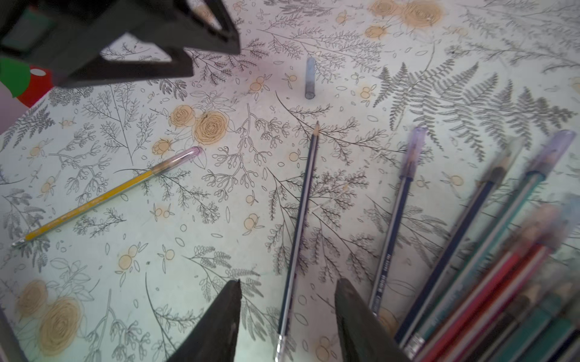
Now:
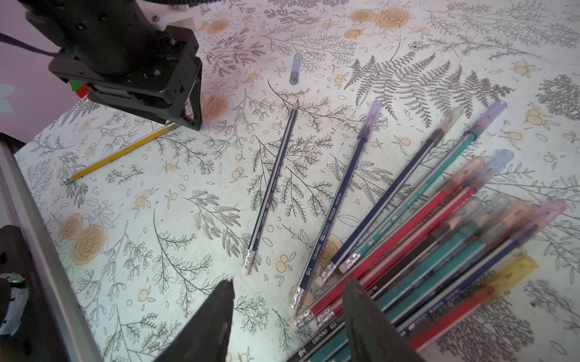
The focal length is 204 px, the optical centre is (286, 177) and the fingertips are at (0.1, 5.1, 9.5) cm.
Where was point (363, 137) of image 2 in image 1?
[409, 176]
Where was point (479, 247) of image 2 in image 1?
[568, 329]
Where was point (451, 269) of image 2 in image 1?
[540, 360]
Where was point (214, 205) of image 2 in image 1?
[226, 268]
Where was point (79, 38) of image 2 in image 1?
out of view
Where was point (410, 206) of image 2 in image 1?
[475, 269]
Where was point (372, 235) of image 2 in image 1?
[434, 311]
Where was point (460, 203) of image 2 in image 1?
[537, 268]
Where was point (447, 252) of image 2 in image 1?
[531, 335]
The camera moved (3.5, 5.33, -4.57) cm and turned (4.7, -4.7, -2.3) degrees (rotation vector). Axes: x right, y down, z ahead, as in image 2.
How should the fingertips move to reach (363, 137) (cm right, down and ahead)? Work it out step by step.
In image 1: (409, 176)
Lens distortion: small
With the camera's turn undone = (409, 176) rotated by (-4.7, 4.7, 2.3) degrees = (433, 199)
Parallax in x = 433 − 363 = 70 px
Pixels from centre = 433 − 286 = 147 px
Depth = (focal length × move right − pixels from centre × move ahead) / parallax = (204 × 3.5 − 147 × (-4.57)) / 70 = (714 − (-671.79)) / 70 = 1385.79 / 70 = 19.8 cm
Right of the camera ≈ 7.6 cm
Down from the camera ≈ -3.7 cm
From the fingertips = (right, down, depth) − fingertips = (7.6, -3.7, 19.8) − (0.1, 5.1, 9.5) = (7.5, -8.8, 10.3) cm
Between the fingers? no
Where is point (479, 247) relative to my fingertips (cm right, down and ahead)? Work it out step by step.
In image 1: (568, 329)
Lens distortion: small
With the camera's turn undone = (568, 329) rotated by (-4.7, 4.7, 2.3) degrees = (641, 395)
Parallax in x = 641 − 479 = 162 px
Pixels from centre = 641 − 286 = 355 px
Depth = (focal length × move right − pixels from centre × move ahead) / parallax = (204 × 3.5 − 355 × (-4.57)) / 162 = (714 − (-1622.35)) / 162 = 2336.35 / 162 = 14.4 cm
Right of the camera ≈ 13.7 cm
Down from the camera ≈ 4.6 cm
From the fingertips = (right, down, depth) − fingertips = (13.7, 4.6, 14.4) − (0.1, 5.1, 9.5) = (13.6, -0.5, 4.9) cm
Between the fingers? no
